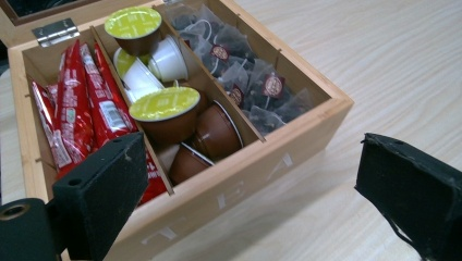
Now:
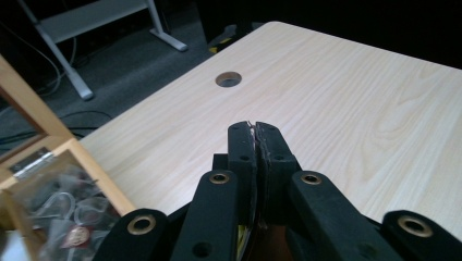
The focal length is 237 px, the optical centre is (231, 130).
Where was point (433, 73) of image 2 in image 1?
out of view
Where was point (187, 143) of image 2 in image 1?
[295, 29]
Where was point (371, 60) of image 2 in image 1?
out of view
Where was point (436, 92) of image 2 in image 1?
out of view
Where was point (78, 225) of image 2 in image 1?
[220, 45]
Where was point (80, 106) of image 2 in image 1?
hidden
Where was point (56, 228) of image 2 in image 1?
[201, 42]
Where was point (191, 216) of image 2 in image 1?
on the gripper
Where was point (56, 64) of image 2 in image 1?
out of view
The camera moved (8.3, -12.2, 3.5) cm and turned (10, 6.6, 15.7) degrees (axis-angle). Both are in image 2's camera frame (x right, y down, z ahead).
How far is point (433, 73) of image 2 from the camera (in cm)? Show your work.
Same point in image 1: out of view, so can't triangulate
Depth by eye ≈ 40.1 cm
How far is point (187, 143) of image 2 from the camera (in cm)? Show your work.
Same point in image 1: (295, 29)
Lens distortion: small
With the camera's turn undone = (295, 29) rotated by (-10, -6.6, -15.7) degrees = (242, 67)
Parallax in y = 67 - 143 = -76 px
Pixels from centre = 67 - 130 = -63 px
Depth = (focal length × move down - pixels from centre × move ahead) / parallax = (237 × (-12.2) - (-63) × 3.5) / (-76) = (-2891.4 - (-220.5)) / (-76) = -2670.9 / (-76) = 35.1 cm
